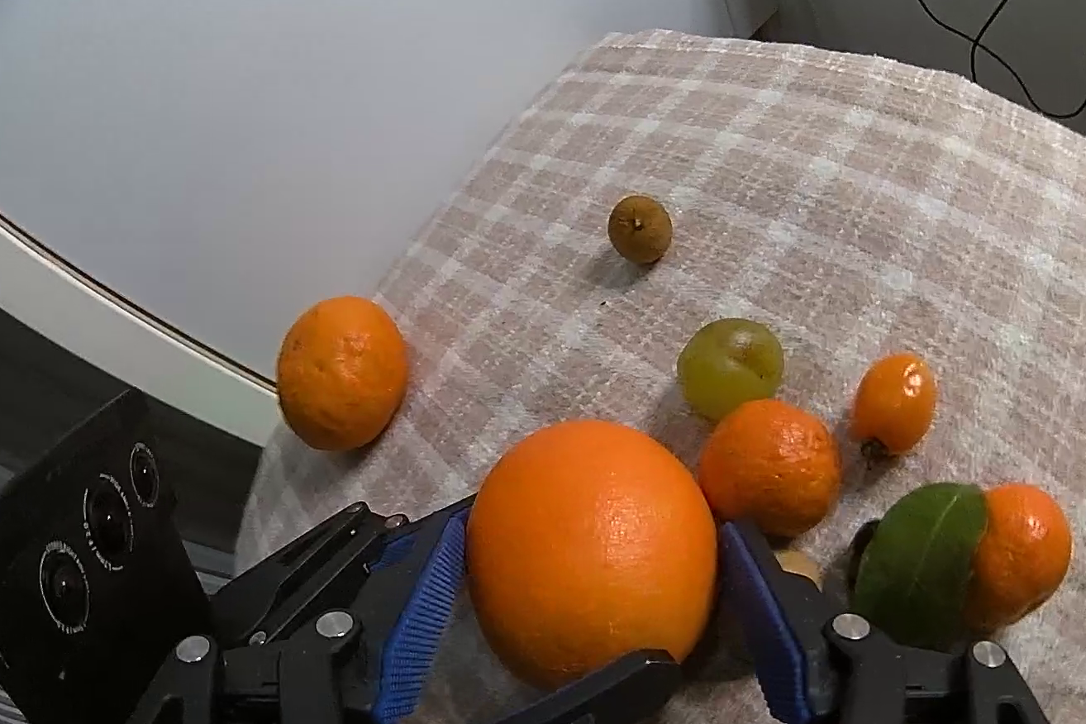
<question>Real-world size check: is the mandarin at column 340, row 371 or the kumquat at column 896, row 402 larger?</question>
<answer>the mandarin</answer>
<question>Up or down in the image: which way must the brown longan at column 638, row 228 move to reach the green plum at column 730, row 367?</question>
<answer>down</answer>
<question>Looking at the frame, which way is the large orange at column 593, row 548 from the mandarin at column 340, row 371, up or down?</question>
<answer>down</answer>
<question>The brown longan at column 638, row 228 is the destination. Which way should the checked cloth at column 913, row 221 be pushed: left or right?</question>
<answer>left</answer>
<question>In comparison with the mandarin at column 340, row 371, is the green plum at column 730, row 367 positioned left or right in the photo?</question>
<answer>right</answer>
